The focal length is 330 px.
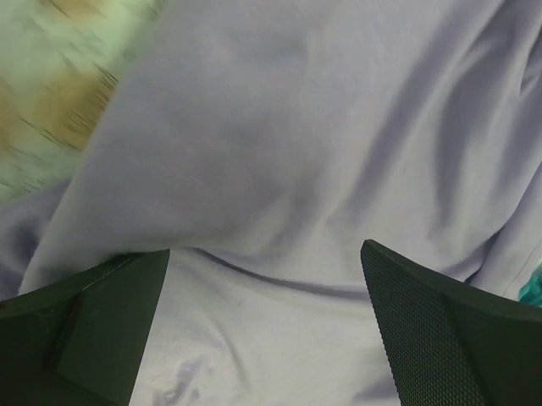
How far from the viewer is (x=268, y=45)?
12.7 centimetres

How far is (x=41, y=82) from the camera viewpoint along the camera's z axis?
0.341 ft

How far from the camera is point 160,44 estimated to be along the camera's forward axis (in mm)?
110

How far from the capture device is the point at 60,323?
0.242 ft

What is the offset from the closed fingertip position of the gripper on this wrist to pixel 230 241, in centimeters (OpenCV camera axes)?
(-1.5, -0.1, 1.1)

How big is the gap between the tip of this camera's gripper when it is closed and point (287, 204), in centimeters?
2.9

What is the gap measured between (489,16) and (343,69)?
0.085 metres

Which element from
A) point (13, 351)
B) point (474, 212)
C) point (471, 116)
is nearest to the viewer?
point (13, 351)

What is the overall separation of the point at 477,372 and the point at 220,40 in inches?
4.80

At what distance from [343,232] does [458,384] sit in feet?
0.408

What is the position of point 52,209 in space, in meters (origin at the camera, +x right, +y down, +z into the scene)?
(-0.079, 0.001, 0.124)

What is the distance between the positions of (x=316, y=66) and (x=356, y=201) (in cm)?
8.1

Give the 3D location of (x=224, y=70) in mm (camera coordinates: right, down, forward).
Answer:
(-15, -51, 124)

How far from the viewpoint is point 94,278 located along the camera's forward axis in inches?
3.72

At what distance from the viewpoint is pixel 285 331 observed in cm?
22.0

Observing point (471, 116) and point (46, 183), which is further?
point (471, 116)

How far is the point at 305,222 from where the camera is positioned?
6.93 inches

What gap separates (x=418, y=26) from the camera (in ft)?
0.502

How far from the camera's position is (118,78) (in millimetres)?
112

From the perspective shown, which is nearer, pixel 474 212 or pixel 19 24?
pixel 19 24

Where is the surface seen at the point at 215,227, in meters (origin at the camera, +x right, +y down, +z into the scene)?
(-0.022, 0.010, 0.151)

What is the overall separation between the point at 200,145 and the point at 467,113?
16.4 centimetres

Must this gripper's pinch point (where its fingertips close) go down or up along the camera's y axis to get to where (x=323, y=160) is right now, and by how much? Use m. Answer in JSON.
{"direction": "up", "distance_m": 0.041}

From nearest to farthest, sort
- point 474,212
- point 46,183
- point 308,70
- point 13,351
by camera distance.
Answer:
point 13,351
point 46,183
point 308,70
point 474,212

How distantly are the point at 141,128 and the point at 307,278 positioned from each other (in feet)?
0.427

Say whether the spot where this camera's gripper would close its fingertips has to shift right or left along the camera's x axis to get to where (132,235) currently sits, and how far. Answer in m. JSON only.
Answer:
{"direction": "left", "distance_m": 0.049}

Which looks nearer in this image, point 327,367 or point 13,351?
point 13,351
